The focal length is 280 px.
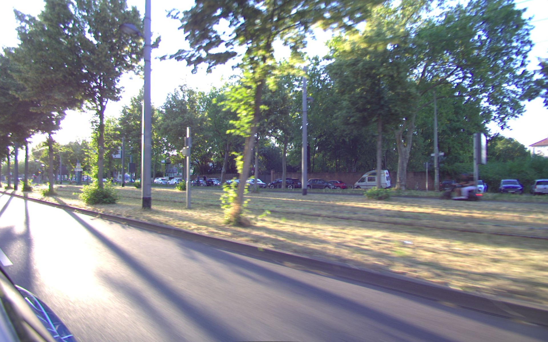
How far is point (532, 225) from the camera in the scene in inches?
297

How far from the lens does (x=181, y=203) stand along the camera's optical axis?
576 inches

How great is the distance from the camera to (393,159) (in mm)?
49947

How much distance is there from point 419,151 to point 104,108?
4799 cm

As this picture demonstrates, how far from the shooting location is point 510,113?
2472 cm

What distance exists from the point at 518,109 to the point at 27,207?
38.0m

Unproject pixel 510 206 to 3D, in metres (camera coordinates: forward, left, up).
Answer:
(11.75, -9.94, -1.45)

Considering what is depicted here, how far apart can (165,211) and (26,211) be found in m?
7.17

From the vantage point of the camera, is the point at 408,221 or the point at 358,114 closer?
the point at 408,221

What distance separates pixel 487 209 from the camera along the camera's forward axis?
11.3 metres

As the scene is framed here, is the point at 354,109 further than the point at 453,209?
Yes

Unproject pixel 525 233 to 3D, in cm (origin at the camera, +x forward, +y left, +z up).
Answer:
(638, -572, -139)

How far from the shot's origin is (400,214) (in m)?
9.69

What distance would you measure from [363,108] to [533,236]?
1218cm

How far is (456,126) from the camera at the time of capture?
53.0 metres

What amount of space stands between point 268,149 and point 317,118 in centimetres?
3656

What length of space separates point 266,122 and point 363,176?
22056 millimetres

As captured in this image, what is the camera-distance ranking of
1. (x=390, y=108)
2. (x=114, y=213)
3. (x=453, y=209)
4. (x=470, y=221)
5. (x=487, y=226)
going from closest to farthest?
1. (x=487, y=226)
2. (x=470, y=221)
3. (x=114, y=213)
4. (x=453, y=209)
5. (x=390, y=108)

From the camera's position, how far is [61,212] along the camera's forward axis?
11920 mm

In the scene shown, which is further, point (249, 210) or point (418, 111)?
point (418, 111)

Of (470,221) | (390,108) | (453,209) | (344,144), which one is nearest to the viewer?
(470,221)

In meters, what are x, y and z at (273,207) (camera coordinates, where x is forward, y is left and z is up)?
(12.41, -0.17, -1.59)

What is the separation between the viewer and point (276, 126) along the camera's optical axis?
73.5 feet
